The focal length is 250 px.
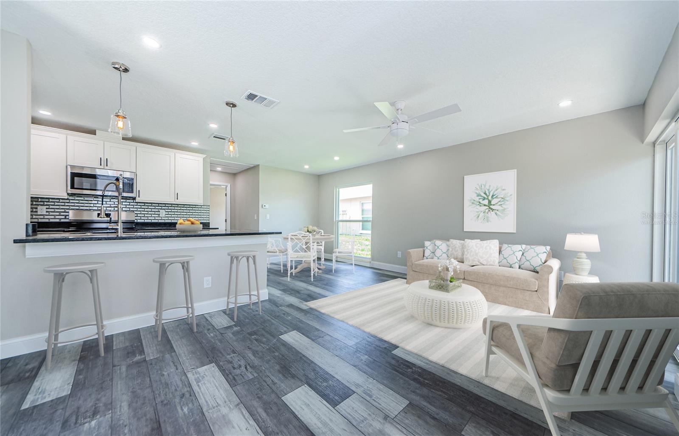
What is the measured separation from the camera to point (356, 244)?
6.81 m

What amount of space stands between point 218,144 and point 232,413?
4.50 metres

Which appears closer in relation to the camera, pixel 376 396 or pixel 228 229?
pixel 376 396

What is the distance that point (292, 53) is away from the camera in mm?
2139

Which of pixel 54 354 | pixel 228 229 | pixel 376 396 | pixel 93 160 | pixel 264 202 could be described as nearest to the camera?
pixel 376 396

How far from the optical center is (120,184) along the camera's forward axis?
2617 millimetres

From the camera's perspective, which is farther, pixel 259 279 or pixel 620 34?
pixel 259 279

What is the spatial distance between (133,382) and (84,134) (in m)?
4.07

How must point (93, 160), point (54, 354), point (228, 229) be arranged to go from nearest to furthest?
point (54, 354)
point (93, 160)
point (228, 229)

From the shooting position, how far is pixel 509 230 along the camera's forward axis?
161 inches

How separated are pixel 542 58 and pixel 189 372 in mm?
3874

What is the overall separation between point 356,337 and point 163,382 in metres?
1.58

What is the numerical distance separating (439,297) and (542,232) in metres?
2.42

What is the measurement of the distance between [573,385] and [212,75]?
140 inches

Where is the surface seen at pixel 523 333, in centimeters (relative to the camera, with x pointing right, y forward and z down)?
(117, 158, 73)

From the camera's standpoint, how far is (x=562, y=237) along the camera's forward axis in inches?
142

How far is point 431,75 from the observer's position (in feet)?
8.06

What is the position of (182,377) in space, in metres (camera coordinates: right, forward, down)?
(-1.14, 1.81, 1.16)

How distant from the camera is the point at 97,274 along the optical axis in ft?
7.26

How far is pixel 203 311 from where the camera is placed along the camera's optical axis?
304 centimetres

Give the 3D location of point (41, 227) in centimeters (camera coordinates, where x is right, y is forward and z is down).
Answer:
(-454, 380, 14)

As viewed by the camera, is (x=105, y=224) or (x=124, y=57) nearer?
(x=124, y=57)

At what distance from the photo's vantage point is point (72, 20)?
1800mm
